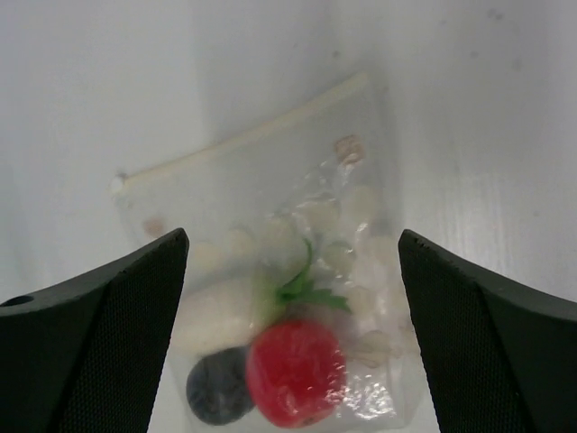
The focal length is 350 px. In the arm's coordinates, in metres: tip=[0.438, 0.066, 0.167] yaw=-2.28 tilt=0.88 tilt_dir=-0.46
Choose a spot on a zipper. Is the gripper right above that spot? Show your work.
Zipper: pixel (243, 140)
Going straight down, the gripper lands at: (344, 231)
Offset right in the image: about -0.086 m
Offset up in the image: about 0.078 m
Image right, in the arm's axes = (cos(yaw), sin(yaw)) = (cos(-2.28), sin(-2.28)) = (-0.651, -0.759)
Image up, in the arm's axes = (-sin(yaw), cos(yaw)) = (0.759, -0.651)
Move = offset right * image right + offset up * image up = -0.086 * (-0.651, -0.759) + 0.078 * (0.759, -0.651) = (0.115, 0.014) m
New position = tip + move = (0.438, 0.066) + (0.115, 0.014) = (0.553, 0.080) m
Distance to move = sqrt(0.115^2 + 0.014^2) = 0.116 m
Lined up (within 0.02 m)? 0.116 >= 0.02, so no
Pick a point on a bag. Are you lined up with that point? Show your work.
Bag: pixel (361, 180)
Going straight down, the gripper lands at: (344, 231)
Offset right in the image: about 0.014 m
Offset up in the image: about 0.041 m
Image right, in the arm's axes = (cos(yaw), sin(yaw)) = (cos(-2.28), sin(-2.28)) = (-0.651, -0.759)
Image up, in the arm's axes = (-sin(yaw), cos(yaw)) = (0.759, -0.651)
Move = offset right * image right + offset up * image up = 0.014 * (-0.651, -0.759) + 0.041 * (0.759, -0.651) = (0.022, -0.037) m
New position = tip + move = (0.438, 0.066) + (0.022, -0.037) = (0.460, 0.029) m
Distance to move = sqrt(0.022^2 + (-0.037)^2) = 0.043 m
Lined up (within 0.02 m)? 0.043 >= 0.02, so no
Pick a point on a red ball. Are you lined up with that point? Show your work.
Red ball: pixel (296, 370)
Going straight down, the gripper lands at: (344, 231)
Offset right in the image: about -0.027 m
Offset up in the image: about -0.097 m
Image right, in the arm's axes = (cos(yaw), sin(yaw)) = (cos(-2.28), sin(-2.28)) = (-0.651, -0.759)
Image up, in the arm's axes = (-sin(yaw), cos(yaw)) = (0.759, -0.651)
Move = offset right * image right + offset up * image up = -0.027 * (-0.651, -0.759) + (-0.097) * (0.759, -0.651) = (-0.056, 0.084) m
New position = tip + move = (0.438, 0.066) + (-0.056, 0.084) = (0.382, 0.150) m
Distance to move = sqrt((-0.056)^2 + 0.084^2) = 0.101 m
Lined up (within 0.02 m)? 0.101 >= 0.02, so no
